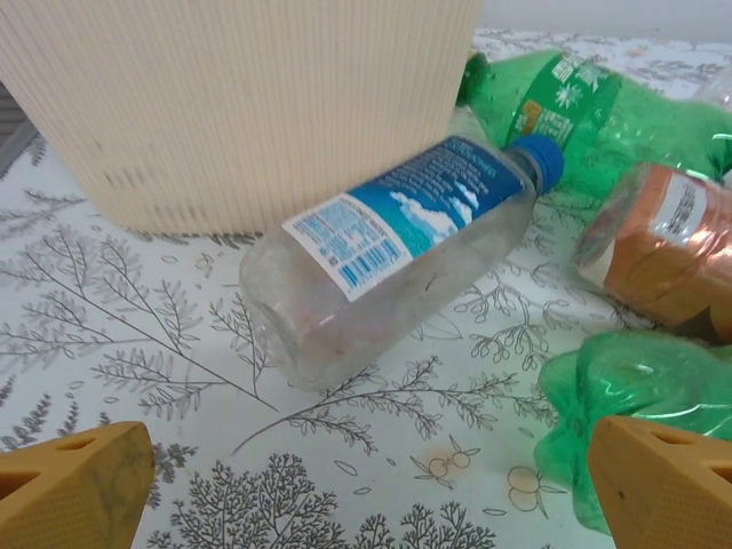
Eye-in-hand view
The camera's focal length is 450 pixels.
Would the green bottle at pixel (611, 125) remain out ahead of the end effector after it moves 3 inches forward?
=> yes
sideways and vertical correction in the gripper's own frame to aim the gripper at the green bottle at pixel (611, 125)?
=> You'd move 11.7 centimeters to the right and 4.5 centimeters up.
